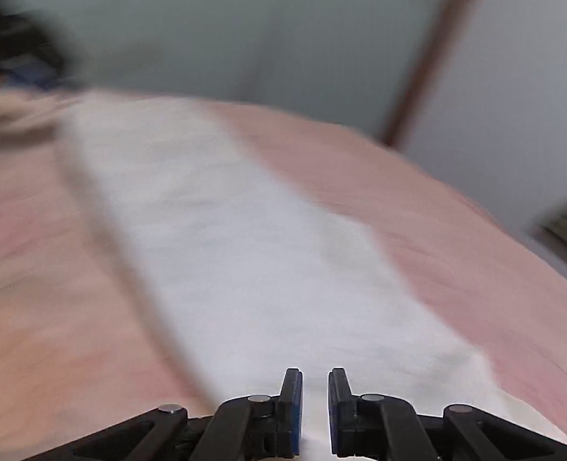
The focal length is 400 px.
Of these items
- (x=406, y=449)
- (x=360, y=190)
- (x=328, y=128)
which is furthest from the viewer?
(x=328, y=128)

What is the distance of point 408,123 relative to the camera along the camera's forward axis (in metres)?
1.759

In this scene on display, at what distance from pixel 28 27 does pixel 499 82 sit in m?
1.684

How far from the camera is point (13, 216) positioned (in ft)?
0.811

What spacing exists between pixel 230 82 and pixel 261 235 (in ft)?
2.925

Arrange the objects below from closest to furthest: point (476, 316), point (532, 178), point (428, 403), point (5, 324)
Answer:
point (5, 324) < point (428, 403) < point (476, 316) < point (532, 178)

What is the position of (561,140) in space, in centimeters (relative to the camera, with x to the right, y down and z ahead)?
(105.3, -39.1, 126.5)

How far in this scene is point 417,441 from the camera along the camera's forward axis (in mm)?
68

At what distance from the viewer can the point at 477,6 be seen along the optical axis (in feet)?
4.785

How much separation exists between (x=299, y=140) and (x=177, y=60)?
0.497 m

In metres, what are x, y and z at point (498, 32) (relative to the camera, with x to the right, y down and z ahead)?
(0.882, -0.894, 1.412)

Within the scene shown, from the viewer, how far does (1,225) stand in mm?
236

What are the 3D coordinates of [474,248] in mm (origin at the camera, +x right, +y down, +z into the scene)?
(291, 21, 568)

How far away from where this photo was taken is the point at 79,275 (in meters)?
0.226

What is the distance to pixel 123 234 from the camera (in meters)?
0.267

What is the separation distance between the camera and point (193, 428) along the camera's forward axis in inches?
3.19

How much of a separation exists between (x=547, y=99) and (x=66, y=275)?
1682 mm

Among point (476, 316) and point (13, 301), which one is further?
point (476, 316)

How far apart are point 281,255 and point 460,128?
1.540 m

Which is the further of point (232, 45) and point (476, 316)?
point (232, 45)

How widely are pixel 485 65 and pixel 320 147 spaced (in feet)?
4.087

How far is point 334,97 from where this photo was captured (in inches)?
56.98

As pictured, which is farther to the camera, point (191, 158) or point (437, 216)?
point (437, 216)
